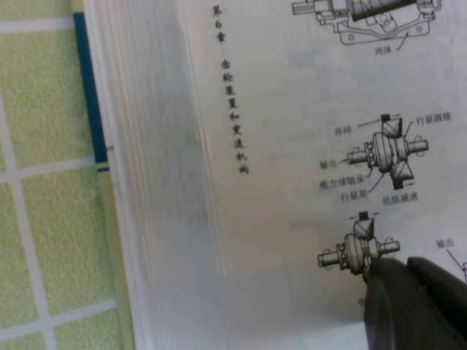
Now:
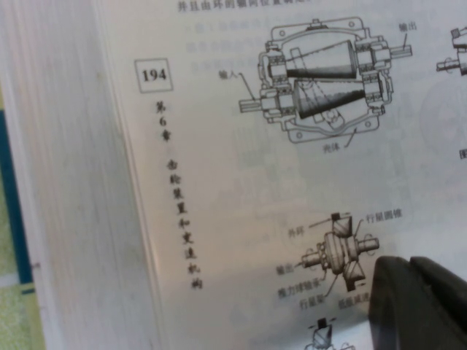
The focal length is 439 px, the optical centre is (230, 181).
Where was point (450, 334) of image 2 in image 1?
on the gripper
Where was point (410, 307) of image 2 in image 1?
on the gripper
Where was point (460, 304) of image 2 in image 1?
on the gripper
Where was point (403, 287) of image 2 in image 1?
on the gripper
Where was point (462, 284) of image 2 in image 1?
on the gripper
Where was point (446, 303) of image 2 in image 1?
on the gripper
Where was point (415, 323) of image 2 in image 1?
on the gripper
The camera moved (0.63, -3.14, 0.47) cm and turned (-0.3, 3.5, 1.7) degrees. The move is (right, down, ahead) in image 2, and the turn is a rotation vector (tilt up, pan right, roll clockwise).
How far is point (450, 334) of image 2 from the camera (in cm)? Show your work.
In image 1: it moves with the camera, so can't triangulate
Estimated depth ≈ 7.6 cm
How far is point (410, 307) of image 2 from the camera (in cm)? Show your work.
In image 1: it moves with the camera, so can't triangulate
Estimated depth ≈ 8.5 cm
